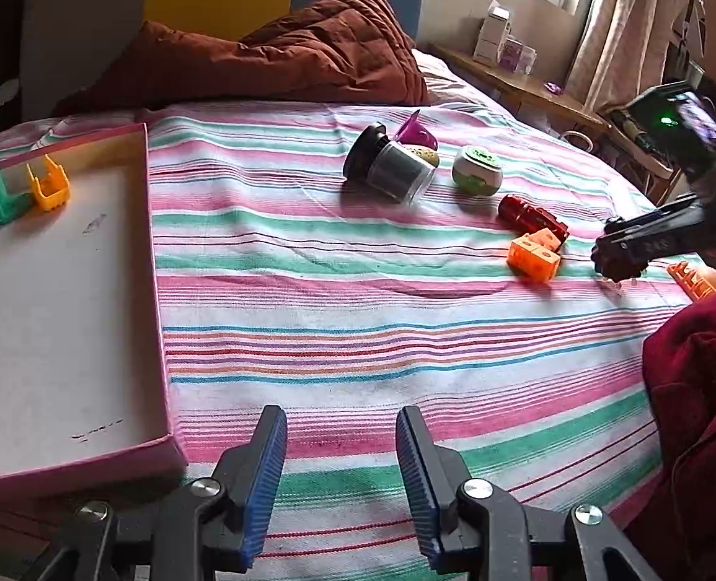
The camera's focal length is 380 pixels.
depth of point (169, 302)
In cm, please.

Roughly 18.9 centimeters.

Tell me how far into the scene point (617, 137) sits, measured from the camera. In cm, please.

It's roughly 136.7 centimeters from the lens.

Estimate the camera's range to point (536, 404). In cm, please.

19.4 centimeters or so.

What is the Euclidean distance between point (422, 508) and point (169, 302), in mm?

168 millimeters

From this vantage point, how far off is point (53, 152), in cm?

It's roughly 24.5 centimeters from the lens.

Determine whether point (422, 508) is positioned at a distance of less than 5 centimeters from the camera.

No.

